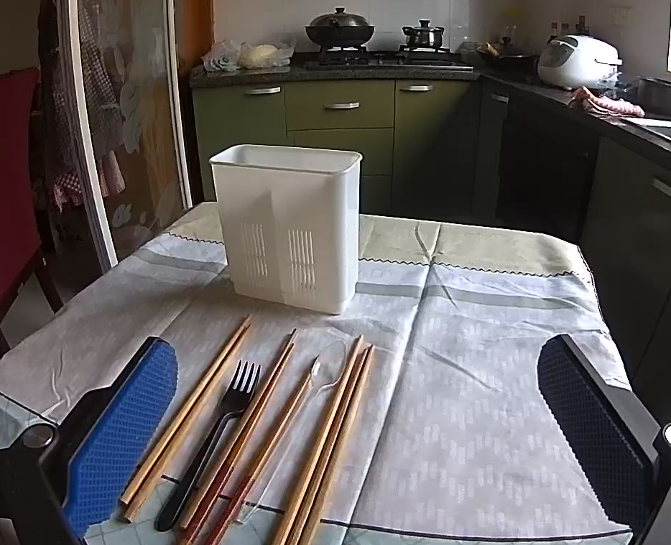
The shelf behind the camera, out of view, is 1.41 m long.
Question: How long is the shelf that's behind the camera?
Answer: 1.41 m

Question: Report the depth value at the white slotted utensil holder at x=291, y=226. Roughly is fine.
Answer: Approximately 0.42 metres.

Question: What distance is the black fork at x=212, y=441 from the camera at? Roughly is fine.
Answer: About 0.32 metres from the camera.

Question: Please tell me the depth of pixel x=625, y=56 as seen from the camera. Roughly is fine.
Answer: The depth is 1.38 metres.

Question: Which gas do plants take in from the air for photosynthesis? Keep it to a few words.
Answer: Carbon dioxide

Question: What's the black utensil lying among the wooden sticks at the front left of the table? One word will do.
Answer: Fork

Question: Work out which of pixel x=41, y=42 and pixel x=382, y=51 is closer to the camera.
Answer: It's pixel x=41, y=42.

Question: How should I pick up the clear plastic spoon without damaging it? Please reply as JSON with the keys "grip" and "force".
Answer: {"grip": "pinch the handle from both sides", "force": "gentle"}

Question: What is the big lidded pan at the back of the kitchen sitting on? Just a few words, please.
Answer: On the gas stove

